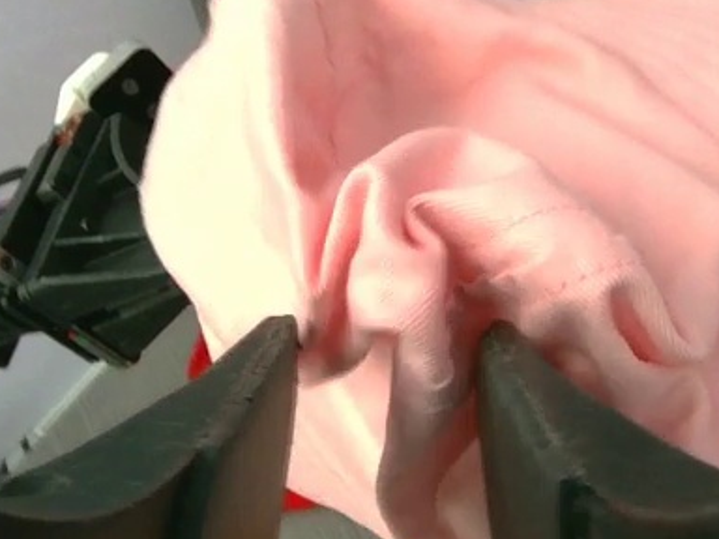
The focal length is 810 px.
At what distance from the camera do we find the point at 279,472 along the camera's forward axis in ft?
0.375

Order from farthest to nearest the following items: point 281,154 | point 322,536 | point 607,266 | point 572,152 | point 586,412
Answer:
point 322,536, point 572,152, point 281,154, point 607,266, point 586,412

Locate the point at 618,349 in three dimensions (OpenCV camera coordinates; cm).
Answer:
(4.2, 1.3, 13.0)

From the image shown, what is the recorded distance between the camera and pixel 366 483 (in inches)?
5.86

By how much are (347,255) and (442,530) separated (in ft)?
0.173

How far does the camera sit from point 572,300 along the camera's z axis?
0.126m

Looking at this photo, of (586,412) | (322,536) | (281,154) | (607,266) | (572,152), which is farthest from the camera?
(322,536)

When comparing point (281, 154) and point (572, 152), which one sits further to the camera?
point (572, 152)

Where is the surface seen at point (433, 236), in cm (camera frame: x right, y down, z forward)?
(1.2, -0.5, 13.0)

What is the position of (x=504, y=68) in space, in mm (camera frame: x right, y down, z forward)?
(34, -47, 186)

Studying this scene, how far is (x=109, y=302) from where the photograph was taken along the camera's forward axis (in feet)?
1.029

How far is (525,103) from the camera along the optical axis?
17.9cm

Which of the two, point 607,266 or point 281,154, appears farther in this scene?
point 281,154

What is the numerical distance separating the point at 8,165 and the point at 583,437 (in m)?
0.724

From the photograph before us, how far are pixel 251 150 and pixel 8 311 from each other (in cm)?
21.6

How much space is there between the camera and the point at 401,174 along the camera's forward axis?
13.6cm

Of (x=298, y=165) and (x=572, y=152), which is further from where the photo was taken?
(x=572, y=152)

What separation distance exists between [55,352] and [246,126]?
0.704 metres

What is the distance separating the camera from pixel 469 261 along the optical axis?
0.432 ft

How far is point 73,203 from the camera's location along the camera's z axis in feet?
1.101

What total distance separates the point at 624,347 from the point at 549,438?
4.8cm

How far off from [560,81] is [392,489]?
0.332ft

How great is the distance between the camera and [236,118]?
15.8 cm
